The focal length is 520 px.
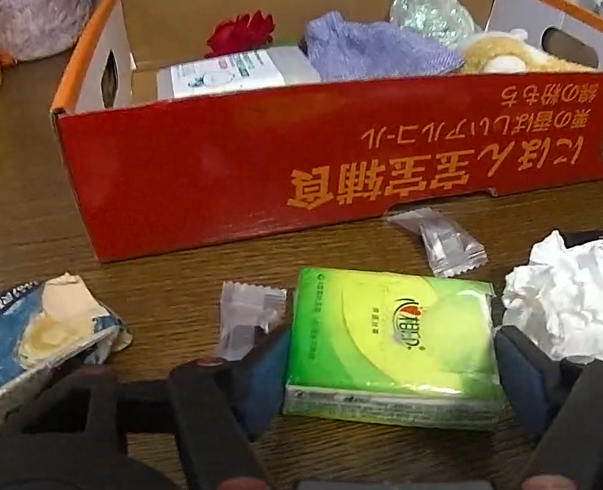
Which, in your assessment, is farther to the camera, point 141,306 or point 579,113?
point 579,113

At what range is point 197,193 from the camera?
0.669 ft

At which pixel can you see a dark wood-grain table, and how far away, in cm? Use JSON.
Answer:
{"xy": [15, 201], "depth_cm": 25.9}

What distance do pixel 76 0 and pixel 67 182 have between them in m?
0.266

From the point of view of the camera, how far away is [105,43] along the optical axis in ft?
0.893

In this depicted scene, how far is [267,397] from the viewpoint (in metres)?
0.121

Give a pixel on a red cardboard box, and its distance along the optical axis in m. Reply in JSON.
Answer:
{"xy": [371, 159], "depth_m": 0.213}

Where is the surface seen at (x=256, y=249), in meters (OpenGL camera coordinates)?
(-0.019, -0.002, -0.225)

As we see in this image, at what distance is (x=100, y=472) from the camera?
0.212ft

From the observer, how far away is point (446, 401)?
5.66 inches

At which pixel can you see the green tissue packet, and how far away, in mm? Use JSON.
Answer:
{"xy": [393, 341], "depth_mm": 158}

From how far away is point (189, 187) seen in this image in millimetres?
201

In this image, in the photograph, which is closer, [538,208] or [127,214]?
[127,214]

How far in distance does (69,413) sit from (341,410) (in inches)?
3.39

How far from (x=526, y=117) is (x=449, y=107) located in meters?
0.044

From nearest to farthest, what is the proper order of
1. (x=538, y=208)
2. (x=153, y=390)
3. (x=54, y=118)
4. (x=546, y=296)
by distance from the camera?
(x=153, y=390) → (x=546, y=296) → (x=54, y=118) → (x=538, y=208)

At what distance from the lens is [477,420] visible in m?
0.146

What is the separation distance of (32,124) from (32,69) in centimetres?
12.5

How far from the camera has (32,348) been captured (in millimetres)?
156

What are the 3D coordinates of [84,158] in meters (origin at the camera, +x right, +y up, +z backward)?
(-0.081, 0.030, -0.181)

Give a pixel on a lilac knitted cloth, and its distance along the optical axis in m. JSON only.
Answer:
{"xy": [375, 48], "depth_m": 0.335}
